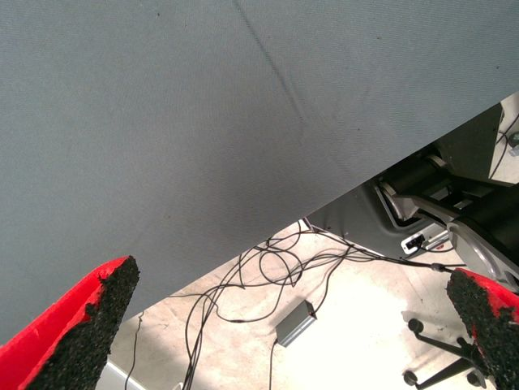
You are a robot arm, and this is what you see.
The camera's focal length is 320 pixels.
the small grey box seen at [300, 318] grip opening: 10cm
